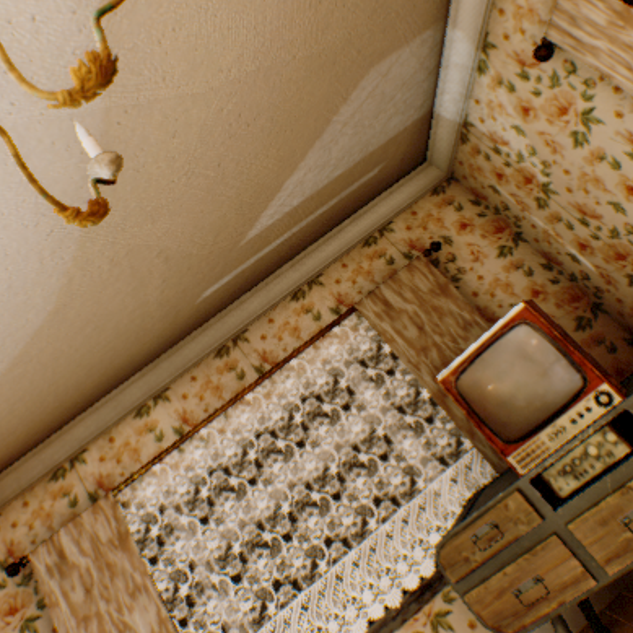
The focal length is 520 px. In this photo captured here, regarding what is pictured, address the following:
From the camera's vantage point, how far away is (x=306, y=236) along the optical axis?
443 cm

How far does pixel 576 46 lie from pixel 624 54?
0.26 metres

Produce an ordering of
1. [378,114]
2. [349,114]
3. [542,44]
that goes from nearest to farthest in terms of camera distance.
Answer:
[542,44]
[349,114]
[378,114]

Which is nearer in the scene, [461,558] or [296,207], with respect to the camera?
[461,558]

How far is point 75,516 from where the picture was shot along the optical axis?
13.9ft

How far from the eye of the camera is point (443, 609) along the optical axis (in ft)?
12.7

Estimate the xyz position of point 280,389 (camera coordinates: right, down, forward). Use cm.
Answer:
(-31, 56, 437)

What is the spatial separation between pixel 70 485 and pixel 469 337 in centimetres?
338

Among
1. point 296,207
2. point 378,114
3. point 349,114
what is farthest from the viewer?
point 296,207

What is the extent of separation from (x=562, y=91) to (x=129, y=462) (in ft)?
13.4

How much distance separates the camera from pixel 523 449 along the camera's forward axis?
9.99 ft

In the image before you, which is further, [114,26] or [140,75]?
[140,75]

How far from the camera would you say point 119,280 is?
10.6 ft

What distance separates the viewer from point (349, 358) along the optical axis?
14.7 feet

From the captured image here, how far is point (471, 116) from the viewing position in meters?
3.89

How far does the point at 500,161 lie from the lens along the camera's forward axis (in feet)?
13.1

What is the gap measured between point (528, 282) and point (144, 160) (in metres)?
3.28

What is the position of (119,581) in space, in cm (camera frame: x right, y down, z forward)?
(-142, 185, 397)

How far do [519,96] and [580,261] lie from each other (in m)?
1.41

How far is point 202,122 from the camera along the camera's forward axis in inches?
101

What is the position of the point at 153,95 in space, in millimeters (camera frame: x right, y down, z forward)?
(-748, -1020, 2222)

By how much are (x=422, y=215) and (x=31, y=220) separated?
3318 mm
